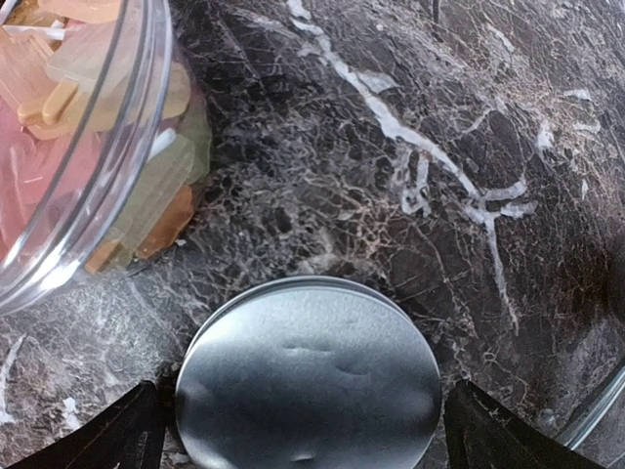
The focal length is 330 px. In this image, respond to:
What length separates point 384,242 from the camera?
10.3 centimetres

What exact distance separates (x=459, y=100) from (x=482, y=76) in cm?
1.8

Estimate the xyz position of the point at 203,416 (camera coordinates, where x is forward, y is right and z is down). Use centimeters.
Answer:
(8.6, -2.9, 5.3)

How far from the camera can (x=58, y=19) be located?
47mm

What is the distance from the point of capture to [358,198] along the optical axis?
0.337ft

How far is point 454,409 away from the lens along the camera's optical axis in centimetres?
9.0

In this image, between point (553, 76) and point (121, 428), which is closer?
point (121, 428)

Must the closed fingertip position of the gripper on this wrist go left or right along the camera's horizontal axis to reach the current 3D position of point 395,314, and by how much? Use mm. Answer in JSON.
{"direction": "right", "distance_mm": 25}

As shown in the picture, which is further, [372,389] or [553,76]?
[553,76]

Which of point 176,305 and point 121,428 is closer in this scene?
point 121,428

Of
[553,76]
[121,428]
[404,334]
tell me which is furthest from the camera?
[553,76]

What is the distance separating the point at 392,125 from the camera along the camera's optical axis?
0.104 meters

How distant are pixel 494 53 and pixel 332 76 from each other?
0.073 metres

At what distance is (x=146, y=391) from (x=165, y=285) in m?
0.034

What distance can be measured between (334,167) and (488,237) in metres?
0.060

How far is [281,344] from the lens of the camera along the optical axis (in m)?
0.088

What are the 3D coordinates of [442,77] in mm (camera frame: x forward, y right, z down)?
(106, 51, -58)

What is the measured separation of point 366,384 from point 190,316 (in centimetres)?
5.7

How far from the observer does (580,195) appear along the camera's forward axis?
0.109 metres

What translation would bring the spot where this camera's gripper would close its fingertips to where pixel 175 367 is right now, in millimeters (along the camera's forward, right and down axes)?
(4, -42, -9)

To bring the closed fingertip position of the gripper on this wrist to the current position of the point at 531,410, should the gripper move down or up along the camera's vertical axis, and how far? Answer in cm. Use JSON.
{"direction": "down", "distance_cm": 2.2}

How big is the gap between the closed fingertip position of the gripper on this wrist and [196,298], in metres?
0.047

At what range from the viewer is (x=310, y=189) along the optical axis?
10.2 cm

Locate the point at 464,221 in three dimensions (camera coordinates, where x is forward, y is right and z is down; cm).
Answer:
(10.5, 5.5, -0.5)

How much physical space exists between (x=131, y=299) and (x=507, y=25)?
0.186 m

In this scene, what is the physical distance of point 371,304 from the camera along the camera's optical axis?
0.090 metres

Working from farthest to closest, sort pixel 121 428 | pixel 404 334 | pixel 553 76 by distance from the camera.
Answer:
pixel 553 76
pixel 404 334
pixel 121 428
